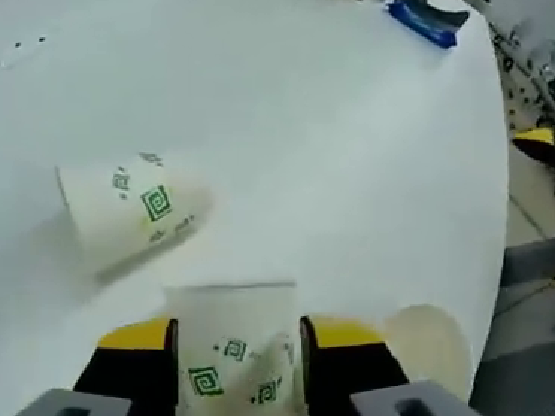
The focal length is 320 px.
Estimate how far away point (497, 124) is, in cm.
43.5
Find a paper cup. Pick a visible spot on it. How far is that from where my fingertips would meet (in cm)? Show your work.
Where the fingertips would meet: pixel (230, 292), depth ≈ 12.4 cm
Paper cup: pixel (129, 208), depth ≈ 16.0 cm
Forward = object depth - fingertip depth = 16.0 - 12.4 = 3.6 cm
Right of the fingertips ≈ -5.5 cm
Down from the fingertips ≈ -3.1 cm
Total distance = sqrt(forward^2 + right^2 + down^2) = sqrt(3.6^2 + (-5.5)^2 + (-3.1)^2) = 7.3 cm
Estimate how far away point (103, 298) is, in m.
0.18
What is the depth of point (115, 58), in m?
0.32
